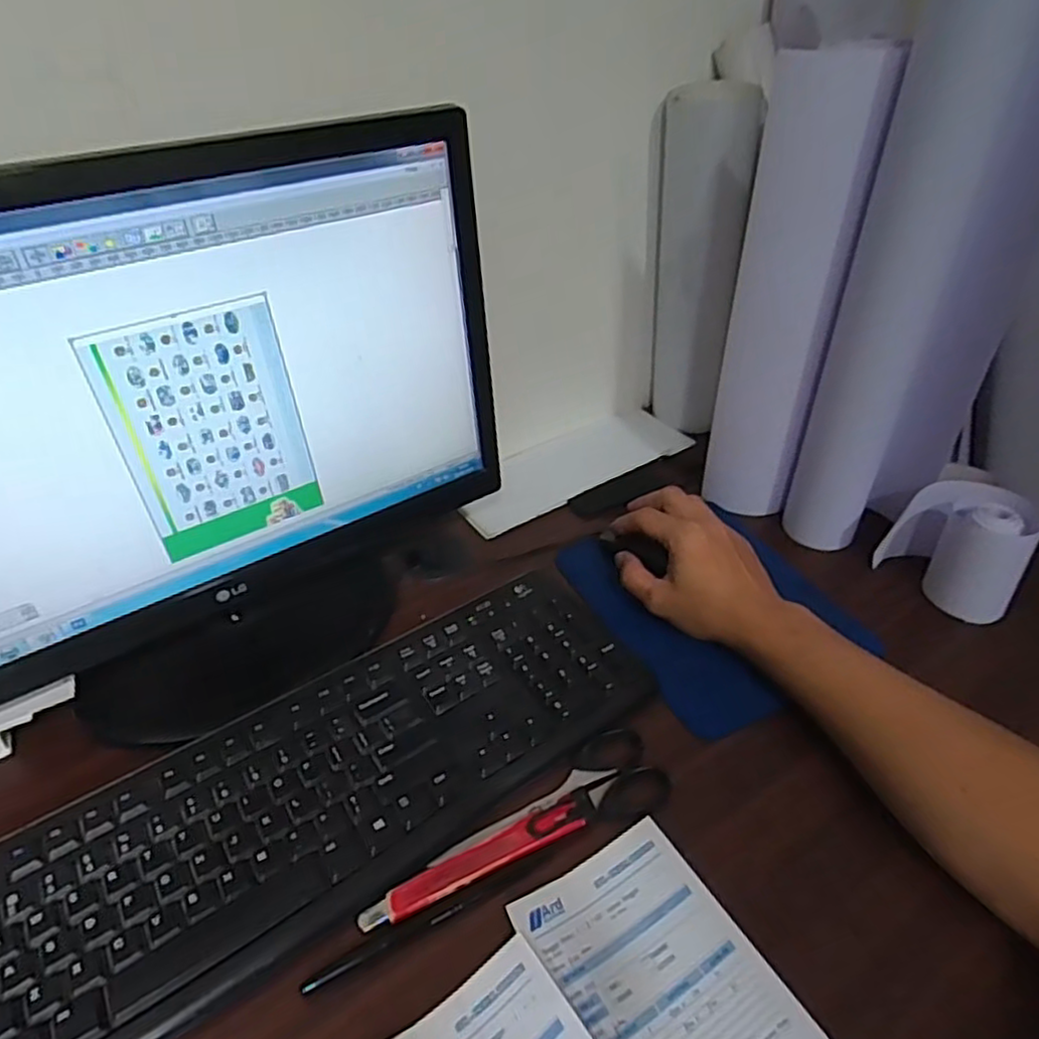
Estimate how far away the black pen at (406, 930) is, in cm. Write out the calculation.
Opposite edges: (300, 986), (541, 858)
Actual size across the line of sight ≈ 14.8 cm
Size in pixels = √((541 − 300)² + (986 − 858)²) = 273 px
Focal length ≈ 690 px
Depth = focal length × actual size ÷ size in pixels = 690 × 14.8 ÷ 273 = 37.4 cm
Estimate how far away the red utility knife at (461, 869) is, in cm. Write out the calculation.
Opposite edges: (357, 924), (594, 800)
Actual size across the line of sight ≈ 15.3 cm
Size in pixels = √((594 − 357)² + (924 − 800)²) = 267 px
Depth = focal length × actual size ÷ size in pixels = 690 × 15.3 ÷ 267 = 39.5 cm
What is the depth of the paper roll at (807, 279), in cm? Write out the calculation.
Opposite edges: (847, 41), (720, 508)
Actual size across the line of sight ≈ 38.1 cm
Size in pixels = √((847 − 720)² + (508 − 41)²) = 484 px
Depth = focal length × actual size ÷ size in pixels = 690 × 38.1 ÷ 484 = 54.3 cm
